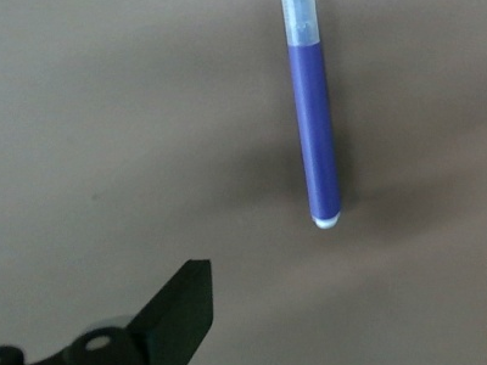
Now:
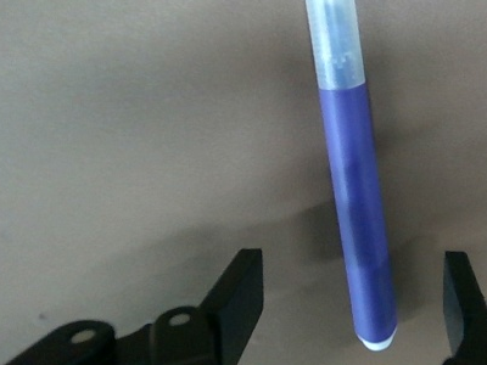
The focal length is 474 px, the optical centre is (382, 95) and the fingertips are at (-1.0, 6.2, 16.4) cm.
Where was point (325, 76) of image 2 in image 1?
[292, 36]
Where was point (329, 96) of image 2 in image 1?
[294, 51]
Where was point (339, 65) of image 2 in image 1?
[301, 29]
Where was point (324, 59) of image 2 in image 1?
[291, 25]
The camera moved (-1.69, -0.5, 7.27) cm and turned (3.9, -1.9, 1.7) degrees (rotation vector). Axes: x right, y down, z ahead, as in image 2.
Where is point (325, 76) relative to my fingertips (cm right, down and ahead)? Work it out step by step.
In image 1: (292, 36)
Lens distortion: small
Corrected for the turn = (292, 36) rotated by (-3.9, 1.9, -1.7) degrees = (307, 71)
Disparity in x = 307 − 325 = -18 px
Pixels from centre = 307 − 382 = -75 px
Depth = (focal length × move right − pixels from centre × move ahead) ÷ disparity = (474 × (-1.69) − (-75) × 7.27) ÷ (-18) = (-801.06 − (-545.25)) ÷ (-18) = -255.81 ÷ (-18) = 14.2 cm
Right of the camera = (x − centre x) × depth ÷ focal length = (325 − 382) × 14.2 ÷ 474 = -1.7 cm
Down from the camera = (y − centre y) × depth ÷ focal length = (76 − 95) × 14.2 ÷ 474 = -0.6 cm
From the fingertips = (right, down, depth) − fingertips = (-1.7, -0.6, 14.2) − (-1.0, 6.2, 16.4) = (-0.7, -6.8, -2.2) cm
If I closed now, would that point be between the fingertips? no
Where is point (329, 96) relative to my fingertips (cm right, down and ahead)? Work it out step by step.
In image 1: (294, 51)
Lens distortion: small
Corrected for the turn = (294, 51) rotated by (-3.9, 1.9, -1.7) degrees = (310, 86)
Disparity in x = 310 − 329 = -19 px
Pixels from centre = 310 − 382 = -72 px
Depth = (focal length × move right − pixels from centre × move ahead) ÷ disparity = (474 × (-1.69) − (-72) × 7.27) ÷ (-19) = (-801.06 − (-523.44)) ÷ (-19) = -277.62 ÷ (-19) = 14.6 cm
Right of the camera = (x − centre x) × depth ÷ focal length = (329 − 382) × 14.6 ÷ 474 = -1.6 cm
Down from the camera = (y − centre y) × depth ÷ focal length = (96 − 95) × 14.6 ÷ 474 = 0.0 cm
From the fingertips = (right, down, depth) − fingertips = (-1.6, 0.0, 14.6) − (-1.0, 6.2, 16.4) = (-0.6, -6.2, -1.8) cm
If I closed now, would that point be between the fingertips? no
